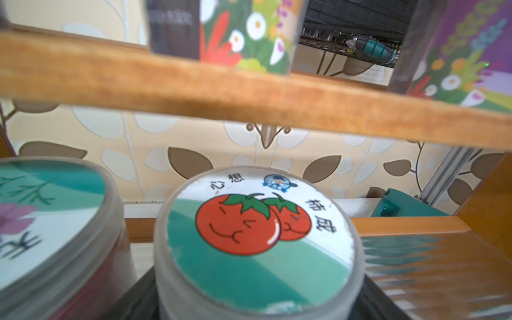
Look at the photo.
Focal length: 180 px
* **Euclidean distance to the flower-lid jar at 50,216 from fingertips (metres):** 0.086
